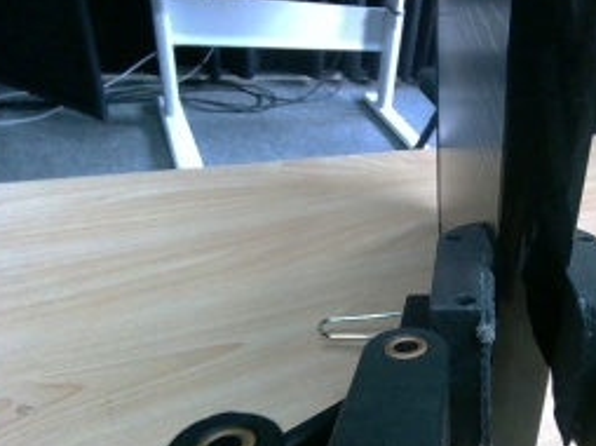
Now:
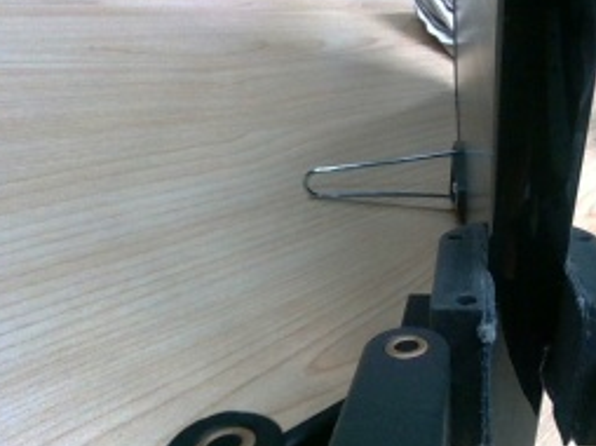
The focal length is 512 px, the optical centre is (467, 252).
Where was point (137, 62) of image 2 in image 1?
hidden
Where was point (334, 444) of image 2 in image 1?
on the gripper
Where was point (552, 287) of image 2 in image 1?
on the gripper
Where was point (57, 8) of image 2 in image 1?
hidden
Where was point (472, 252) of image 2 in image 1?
on the gripper
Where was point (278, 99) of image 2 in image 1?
out of view
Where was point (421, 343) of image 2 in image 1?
on the gripper
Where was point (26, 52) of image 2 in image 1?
hidden
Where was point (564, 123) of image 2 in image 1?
on the gripper
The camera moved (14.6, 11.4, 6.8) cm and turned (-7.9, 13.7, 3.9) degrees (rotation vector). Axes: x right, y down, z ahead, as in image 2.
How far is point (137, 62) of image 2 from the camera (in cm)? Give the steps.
In image 1: hidden, so can't triangulate
Depth ≈ 26.6 cm
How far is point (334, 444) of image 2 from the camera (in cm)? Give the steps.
In image 1: it moves with the camera, so can't triangulate
Depth ≈ 5.5 cm
